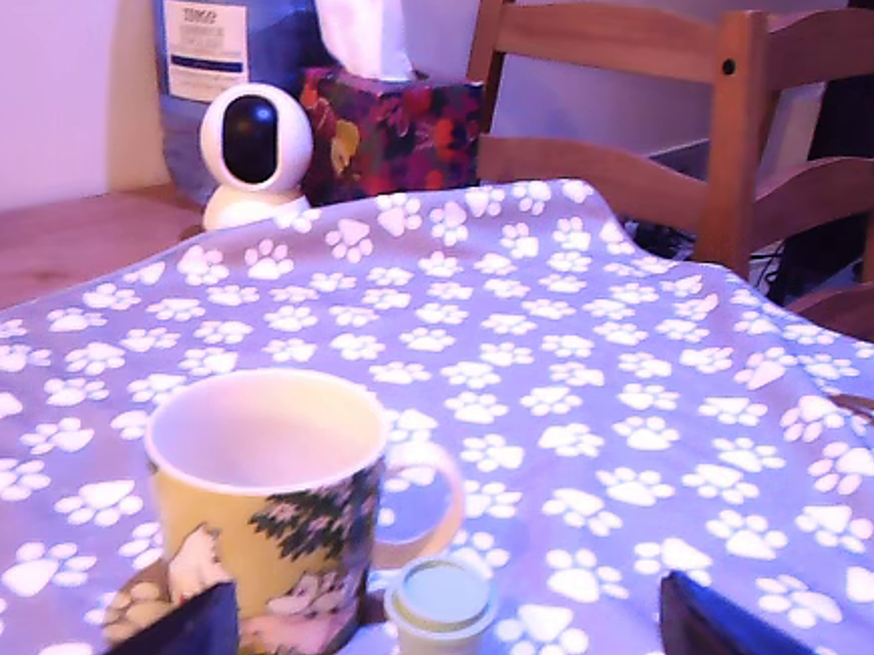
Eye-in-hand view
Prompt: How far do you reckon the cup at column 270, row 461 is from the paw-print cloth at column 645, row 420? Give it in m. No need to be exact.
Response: 0.22

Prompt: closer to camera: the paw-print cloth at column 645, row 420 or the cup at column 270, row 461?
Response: cup

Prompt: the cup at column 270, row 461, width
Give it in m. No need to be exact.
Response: 0.10

